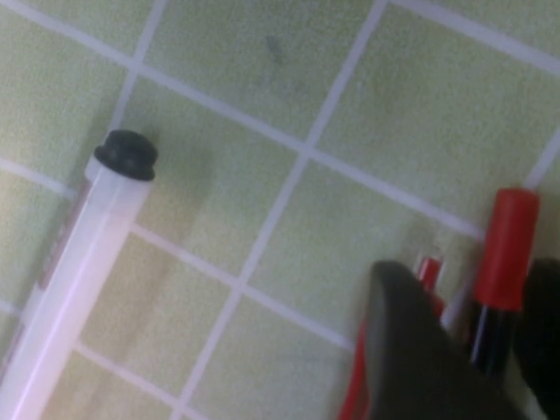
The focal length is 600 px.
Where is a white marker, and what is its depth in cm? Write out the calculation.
Pixel: (70, 271)
Opposite edges: (47, 270), (99, 291)
Span in the image = sqrt((99 - 47)**2 + (291 - 270)**2) = 56 px
Actual span ~ 1.5 cm
Depth = focal length * actual span / span in the image = 600 * 1.5 / 56 = 16.1 cm
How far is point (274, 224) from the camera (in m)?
0.155
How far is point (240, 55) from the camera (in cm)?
15.0
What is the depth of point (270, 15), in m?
0.147
